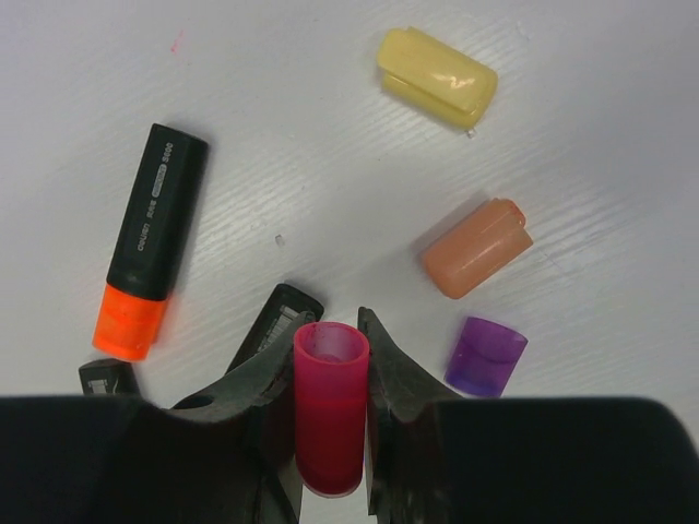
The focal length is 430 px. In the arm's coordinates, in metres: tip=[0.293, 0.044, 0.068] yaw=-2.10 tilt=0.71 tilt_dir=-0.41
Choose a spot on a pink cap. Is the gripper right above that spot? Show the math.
Pink cap: at (331, 352)
Spot straight below the gripper: (351, 290)
Gap right in the image ≈ 0.004 m
Gap up in the image ≈ 0.003 m
Image right, in the arm's axes = (cos(yaw), sin(yaw)) = (cos(-2.10), sin(-2.10)) = (-0.505, -0.863)
Image up, in the arm's axes = (-sin(yaw), cos(yaw)) = (0.863, -0.505)
Move = gap right · image right + gap up · image up = 0.004 · (-0.505, -0.863) + 0.003 · (0.863, -0.505) = (0.001, -0.005) m
Goal = tip + move = (0.293, 0.044) + (0.001, -0.005) = (0.294, 0.039) m
Distance to move = √(0.001² + (-0.005)²) = 0.005 m
Lined up (within 0.02 m)? 0.005 < 0.02, so yes
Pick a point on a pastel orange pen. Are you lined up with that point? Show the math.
Pastel orange pen: at (144, 266)
Spot straight below the gripper: (351, 290)
Gap right in the image ≈ -0.087 m
Gap up in the image ≈ 0.013 m
Image right, in the arm's axes = (cos(yaw), sin(yaw)) = (cos(-2.10), sin(-2.10)) = (-0.505, -0.863)
Image up, in the arm's axes = (-sin(yaw), cos(yaw)) = (0.863, -0.505)
Move = gap right · image right + gap up · image up = -0.087 · (-0.505, -0.863) + 0.013 · (0.863, -0.505) = (0.055, 0.069) m
Goal = tip + move = (0.293, 0.044) + (0.055, 0.069) = (0.348, 0.113) m
Distance to move = √(0.055² + 0.069²) = 0.088 m
Lined up (within 0.02 m)? 0.088 ≥ 0.02, so no
